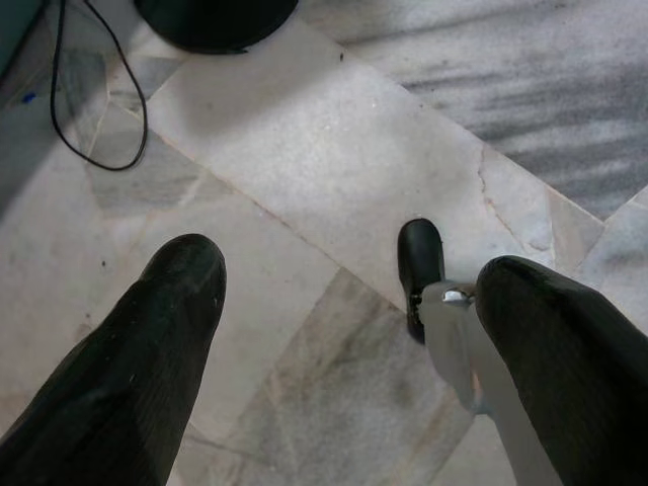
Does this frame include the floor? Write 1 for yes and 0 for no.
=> 1
